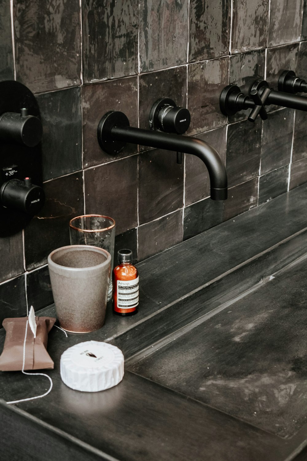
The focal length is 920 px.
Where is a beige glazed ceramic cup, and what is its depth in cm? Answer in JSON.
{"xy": [80, 286], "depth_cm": 119.4}
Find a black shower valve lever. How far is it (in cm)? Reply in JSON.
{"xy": [258, 104], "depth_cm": 146.7}
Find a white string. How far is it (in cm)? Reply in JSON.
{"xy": [31, 375], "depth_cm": 116.2}
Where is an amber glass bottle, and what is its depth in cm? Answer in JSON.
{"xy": [125, 285], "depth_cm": 127.5}
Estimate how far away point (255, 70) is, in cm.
159.3
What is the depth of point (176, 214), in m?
1.520
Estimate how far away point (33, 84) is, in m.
1.189
